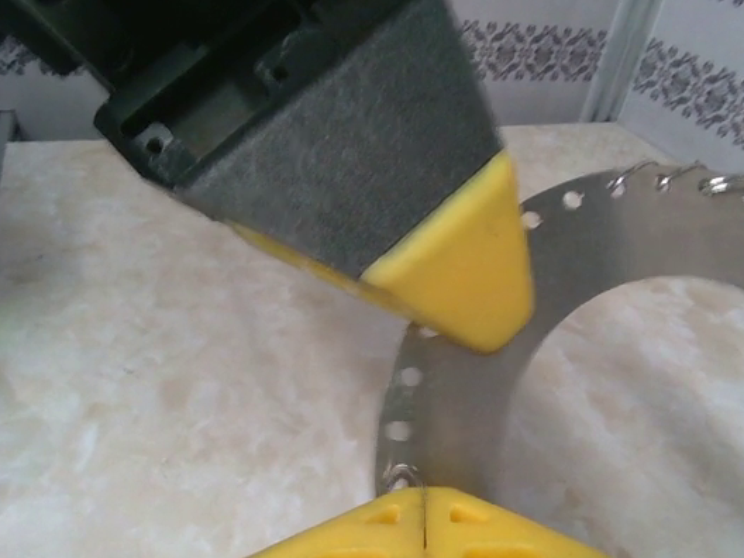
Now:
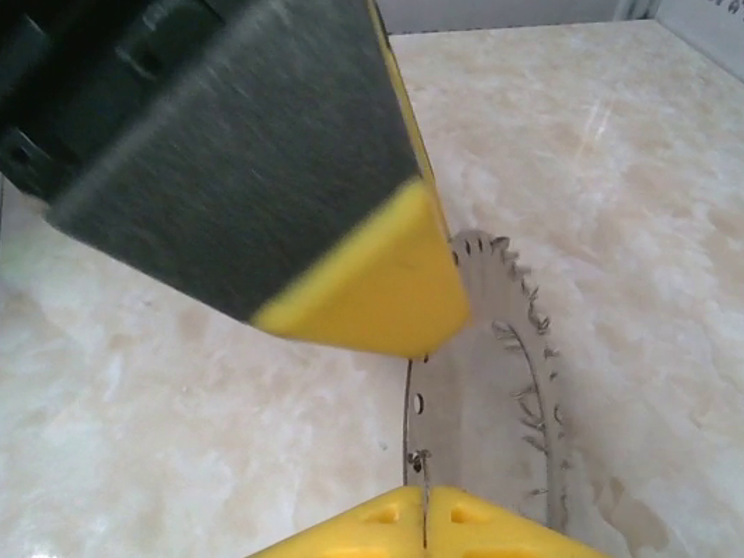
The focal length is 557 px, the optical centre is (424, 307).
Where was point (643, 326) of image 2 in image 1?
[634, 394]
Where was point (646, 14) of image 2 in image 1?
[608, 118]
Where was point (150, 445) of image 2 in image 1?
[123, 520]
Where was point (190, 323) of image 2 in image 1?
[174, 391]
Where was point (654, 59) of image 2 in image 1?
[620, 155]
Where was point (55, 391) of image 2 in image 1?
[22, 462]
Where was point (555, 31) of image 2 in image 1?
[528, 130]
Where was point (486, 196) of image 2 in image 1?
hidden
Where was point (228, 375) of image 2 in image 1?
[212, 445]
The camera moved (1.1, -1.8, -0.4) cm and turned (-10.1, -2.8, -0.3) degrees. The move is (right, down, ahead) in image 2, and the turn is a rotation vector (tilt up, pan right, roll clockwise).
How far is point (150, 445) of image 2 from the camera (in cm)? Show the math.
Match in image 1: (123, 520)
Lens distortion: small
Corrected for the turn = (123, 520) rotated by (10.1, 2.8, 0.3) degrees = (170, 409)
Shift in y = 409 - 445 = -36 px
Pixels from centre = 409 - 307 = 102 px
Depth = (focal length * move down - pixels from centre * move ahead) / shift = (557 * (-1.8) - 102 * (-0.4)) / (-36) = (-1002.6 - (-40.8)) / (-36) = -961.8 / (-36) = 26.7 cm
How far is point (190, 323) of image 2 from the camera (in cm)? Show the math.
Match in image 1: (174, 391)
Lens distortion: small
Corrected for the turn = (174, 391) rotated by (10.1, 2.8, 0.3) degrees = (208, 290)
Shift in y = 290 - 323 = -33 px
Pixels from centre = 290 - 307 = -17 px
Depth = (focal length * move down - pixels from centre * move ahead) / shift = (557 * (-1.8) - (-17) * (-0.4)) / (-33) = (-1002.6 - 6.8) / (-33) = -1009.4 / (-33) = 30.6 cm
